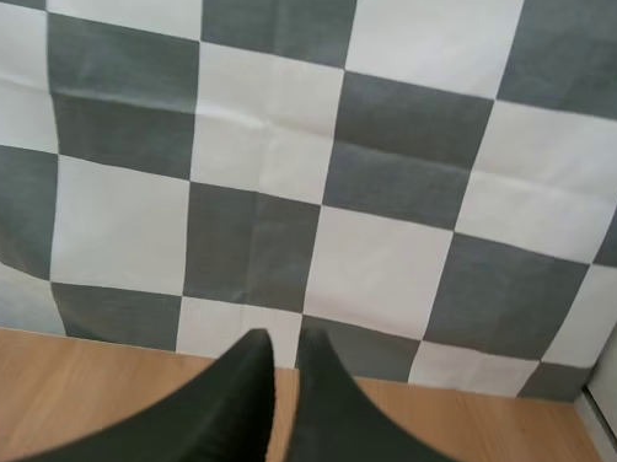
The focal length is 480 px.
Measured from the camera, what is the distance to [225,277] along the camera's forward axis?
611mm

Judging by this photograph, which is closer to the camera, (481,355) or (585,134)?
(585,134)

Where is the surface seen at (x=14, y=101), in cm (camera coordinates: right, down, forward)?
(-32.2, -14.3, 53.7)

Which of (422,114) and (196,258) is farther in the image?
(196,258)

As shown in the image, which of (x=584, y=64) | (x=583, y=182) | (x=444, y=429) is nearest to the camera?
(x=584, y=64)

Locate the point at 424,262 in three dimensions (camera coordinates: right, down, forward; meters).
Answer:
(0.139, 0.037, 0.562)

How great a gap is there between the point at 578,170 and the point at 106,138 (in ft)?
1.708

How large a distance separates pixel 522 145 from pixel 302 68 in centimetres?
24.6

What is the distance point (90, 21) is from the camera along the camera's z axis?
0.499 metres

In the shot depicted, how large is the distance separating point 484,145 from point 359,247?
0.184m

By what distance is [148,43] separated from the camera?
50.5 cm

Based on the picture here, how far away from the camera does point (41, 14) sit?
49.7 centimetres

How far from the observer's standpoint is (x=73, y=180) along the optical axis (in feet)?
1.881

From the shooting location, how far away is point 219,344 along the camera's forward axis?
63.9 centimetres

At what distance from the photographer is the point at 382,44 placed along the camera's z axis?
1.549 ft

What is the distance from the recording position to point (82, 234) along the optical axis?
0.595 meters

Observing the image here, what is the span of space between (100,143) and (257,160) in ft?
0.588

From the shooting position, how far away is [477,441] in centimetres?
58.1

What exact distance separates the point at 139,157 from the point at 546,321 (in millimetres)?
520

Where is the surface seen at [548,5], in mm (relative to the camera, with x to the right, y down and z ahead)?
(230, -216, 432)

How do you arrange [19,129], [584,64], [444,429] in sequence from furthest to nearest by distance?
[444,429] → [19,129] → [584,64]

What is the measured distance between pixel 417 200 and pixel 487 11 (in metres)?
0.207

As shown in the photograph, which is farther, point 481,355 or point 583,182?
point 481,355
